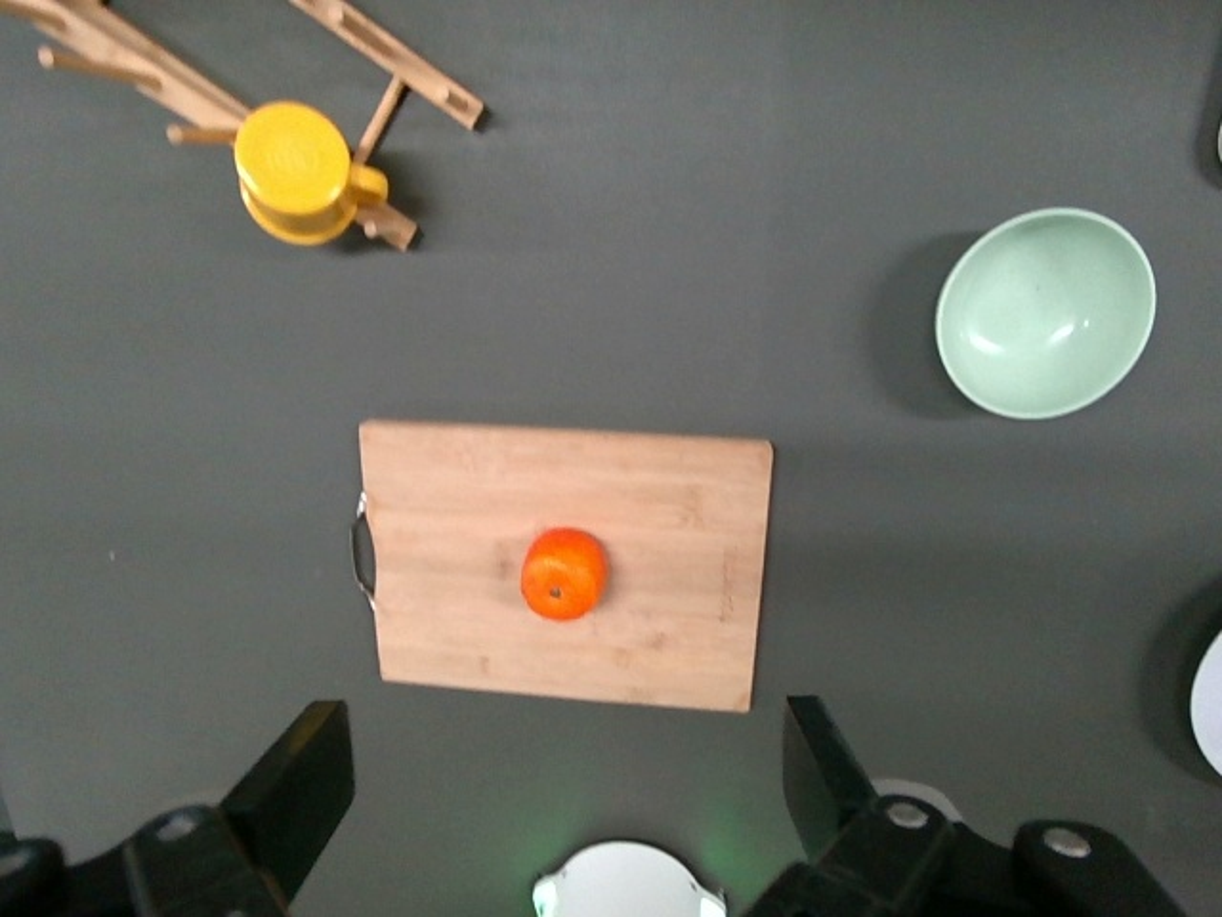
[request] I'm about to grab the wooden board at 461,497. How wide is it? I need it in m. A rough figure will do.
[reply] Around 0.32m.
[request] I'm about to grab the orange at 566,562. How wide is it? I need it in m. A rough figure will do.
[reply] Around 0.06m.
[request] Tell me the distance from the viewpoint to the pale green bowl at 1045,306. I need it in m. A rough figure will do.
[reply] Around 0.52m.
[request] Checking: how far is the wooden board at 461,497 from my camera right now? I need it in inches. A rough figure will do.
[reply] Around 24in.
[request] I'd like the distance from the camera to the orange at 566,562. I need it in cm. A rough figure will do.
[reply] Around 56cm.
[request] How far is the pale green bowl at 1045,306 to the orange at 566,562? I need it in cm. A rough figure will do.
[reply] Around 39cm.
